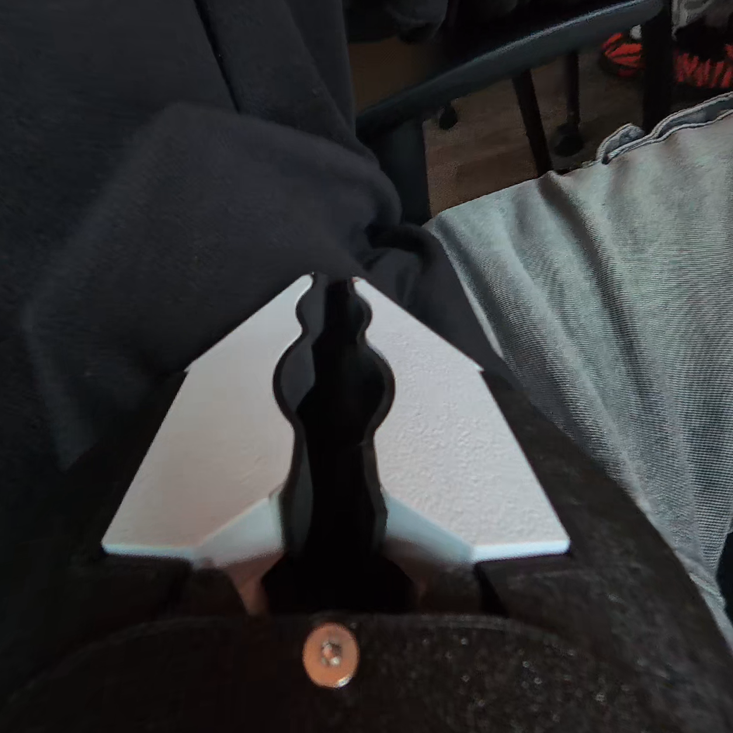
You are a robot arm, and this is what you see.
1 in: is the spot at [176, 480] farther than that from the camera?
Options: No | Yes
Yes
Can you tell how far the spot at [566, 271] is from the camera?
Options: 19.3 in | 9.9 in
9.9 in
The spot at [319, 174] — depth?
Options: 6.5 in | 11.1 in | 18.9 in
6.5 in
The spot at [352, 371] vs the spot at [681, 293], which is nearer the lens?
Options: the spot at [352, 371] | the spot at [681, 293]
the spot at [352, 371]
